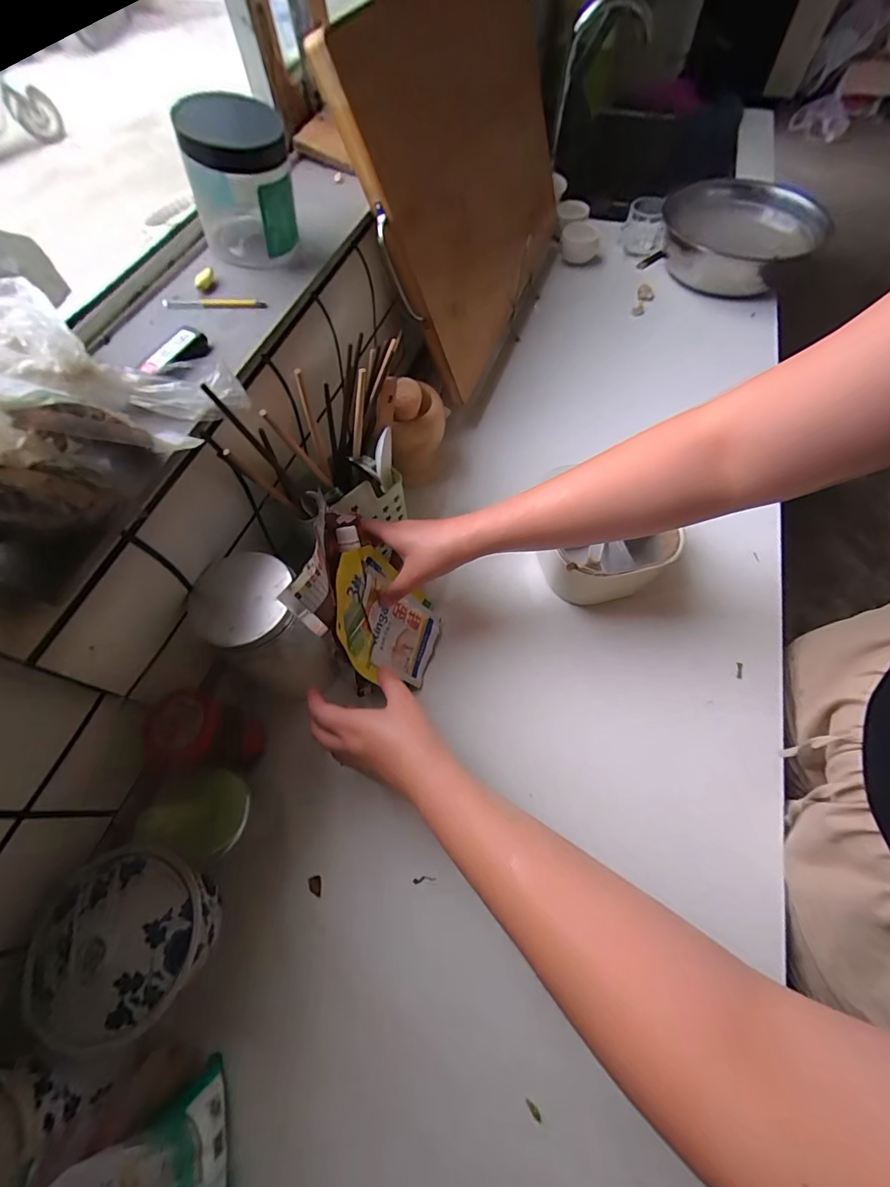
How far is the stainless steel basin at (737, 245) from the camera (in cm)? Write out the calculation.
Endpoints: (663, 227), (832, 227)
Actual size ≈ 30.1 cm
Apparent size = 832 - 663 = 169 px
Focal length ≈ 440 px
Depth = focal length * actual size / apparent size = 440 * 30.1 / 169 = 78.4 cm
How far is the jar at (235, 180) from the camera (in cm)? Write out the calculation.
Endpoints: (217, 92), (267, 267)
Actual size ≈ 15.7 cm
Apparent size = sqrt((267 - 217)^2 + (267 - 92)^2) = 182 px
Depth = focal length * actual size / apparent size = 440 * 15.7 / 182 = 38.0 cm
